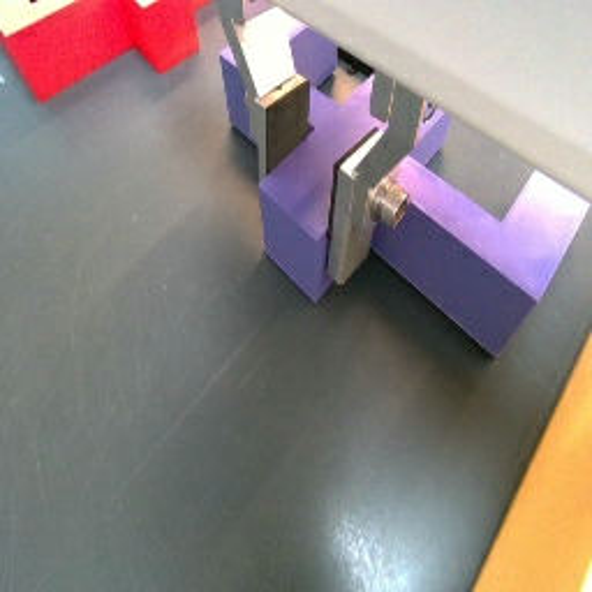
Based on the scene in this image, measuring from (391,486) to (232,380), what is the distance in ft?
0.21

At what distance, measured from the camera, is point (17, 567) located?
4.48 inches

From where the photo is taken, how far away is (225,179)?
0.18 m

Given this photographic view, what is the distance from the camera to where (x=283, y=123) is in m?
0.14

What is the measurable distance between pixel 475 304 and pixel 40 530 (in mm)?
164

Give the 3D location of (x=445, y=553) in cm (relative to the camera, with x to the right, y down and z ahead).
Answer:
(4.9, 6.0, 11.3)

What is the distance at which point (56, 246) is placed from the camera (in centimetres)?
16.7

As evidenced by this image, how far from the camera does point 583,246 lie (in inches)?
6.34

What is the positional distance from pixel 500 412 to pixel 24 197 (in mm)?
227

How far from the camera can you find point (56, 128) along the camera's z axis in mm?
203

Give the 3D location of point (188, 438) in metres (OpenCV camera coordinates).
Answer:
(-0.036, 0.038, 0.130)

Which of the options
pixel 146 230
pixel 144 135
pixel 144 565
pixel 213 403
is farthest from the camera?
pixel 144 135

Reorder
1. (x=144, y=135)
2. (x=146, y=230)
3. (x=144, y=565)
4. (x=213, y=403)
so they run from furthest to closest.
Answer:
(x=144, y=135), (x=146, y=230), (x=213, y=403), (x=144, y=565)

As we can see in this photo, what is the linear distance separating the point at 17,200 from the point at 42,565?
0.439ft

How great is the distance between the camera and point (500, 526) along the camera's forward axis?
0.12m

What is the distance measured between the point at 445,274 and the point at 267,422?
0.267ft

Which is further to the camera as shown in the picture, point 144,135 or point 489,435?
point 144,135

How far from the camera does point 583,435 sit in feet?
0.32

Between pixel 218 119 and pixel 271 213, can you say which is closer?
pixel 271 213

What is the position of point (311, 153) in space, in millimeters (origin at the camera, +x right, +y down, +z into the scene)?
(9, -45, 149)

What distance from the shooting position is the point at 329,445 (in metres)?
0.13

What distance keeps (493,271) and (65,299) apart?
17.1cm

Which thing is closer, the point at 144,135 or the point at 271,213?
the point at 271,213
